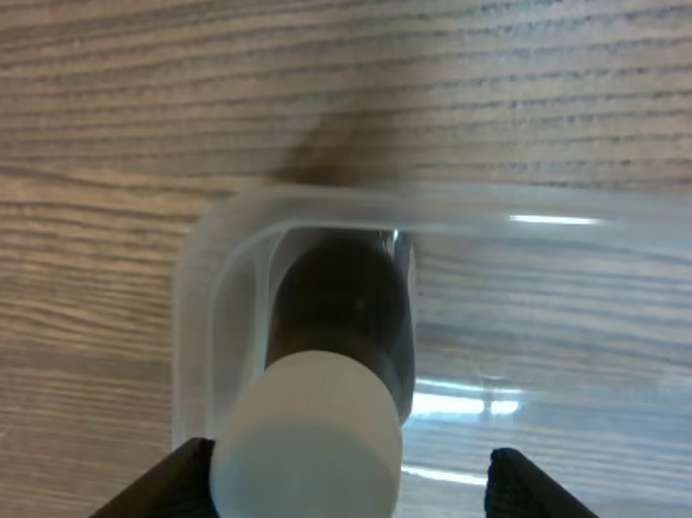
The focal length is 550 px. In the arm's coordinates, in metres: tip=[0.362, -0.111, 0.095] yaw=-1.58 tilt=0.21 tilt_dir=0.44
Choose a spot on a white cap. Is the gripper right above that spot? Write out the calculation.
White cap: at (316, 451)
Where the gripper would land: (345, 469)
Error right in the picture: about -0.003 m
Error up in the picture: about 0.014 m
Picture right, in the arm's axes = (cos(yaw), sin(yaw)) = (cos(-1.58), sin(-1.58)) = (-0.009, -1.000)
Picture up, in the arm's axes = (-sin(yaw), cos(yaw)) = (1.000, -0.009)
Move = error right * picture right + error up * picture up = -0.003 * (-0.009, -1.000) + 0.014 * (1.000, -0.009) = (0.014, 0.003) m
New position = tip + move = (0.362, -0.111) + (0.014, 0.003) = (0.376, -0.108) m
Distance to move = sqrt(0.014^2 + 0.003^2) = 0.014 m
Lined up (within 0.02 m)? 0.014 < 0.02, so yes
